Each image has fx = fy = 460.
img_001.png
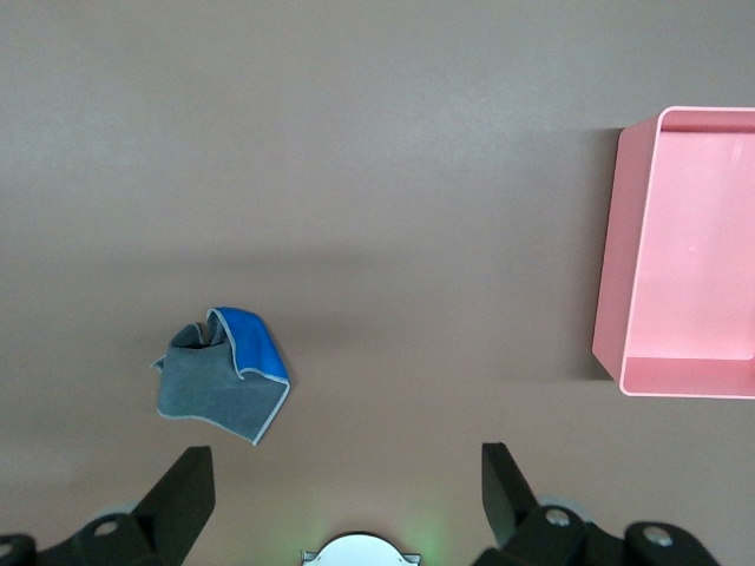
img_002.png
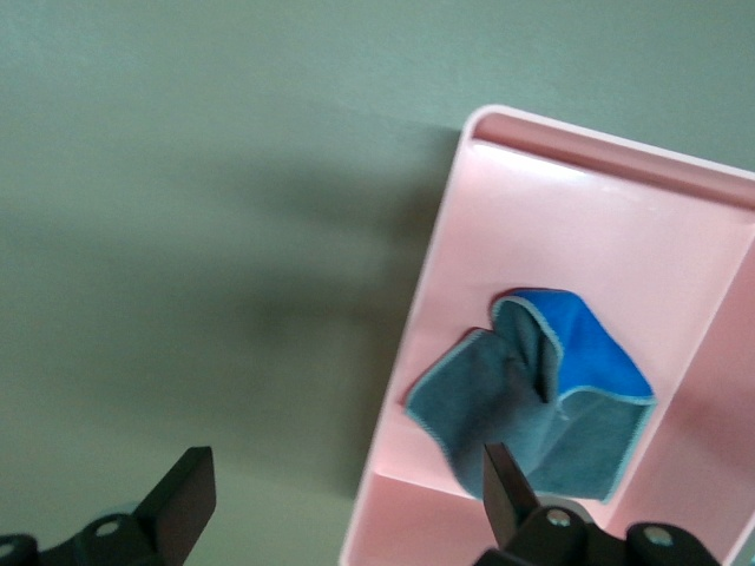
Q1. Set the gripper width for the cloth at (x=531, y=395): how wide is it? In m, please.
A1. about 0.167 m

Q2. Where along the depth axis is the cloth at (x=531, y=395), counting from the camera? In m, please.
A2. about 0.317 m

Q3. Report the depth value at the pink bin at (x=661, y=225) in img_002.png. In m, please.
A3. about 0.333 m

